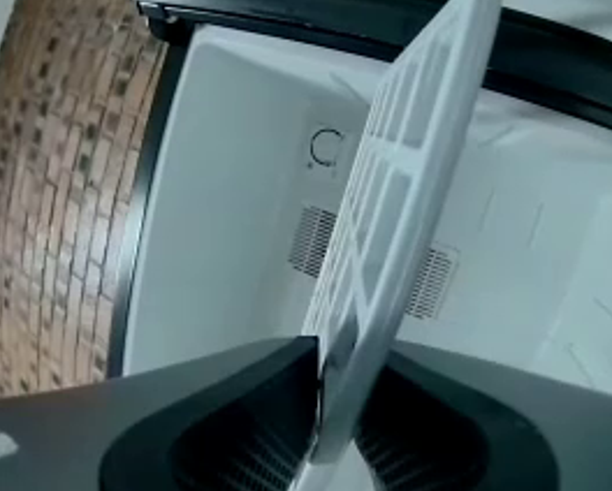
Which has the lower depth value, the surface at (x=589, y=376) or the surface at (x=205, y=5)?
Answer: The surface at (x=205, y=5).
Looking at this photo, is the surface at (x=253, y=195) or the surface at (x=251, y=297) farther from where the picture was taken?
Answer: The surface at (x=251, y=297).
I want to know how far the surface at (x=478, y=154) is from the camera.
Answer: ~35.1cm.
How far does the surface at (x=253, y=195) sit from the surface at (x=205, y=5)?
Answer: ~22.6cm.
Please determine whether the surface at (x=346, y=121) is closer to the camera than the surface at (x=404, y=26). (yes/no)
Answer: No.
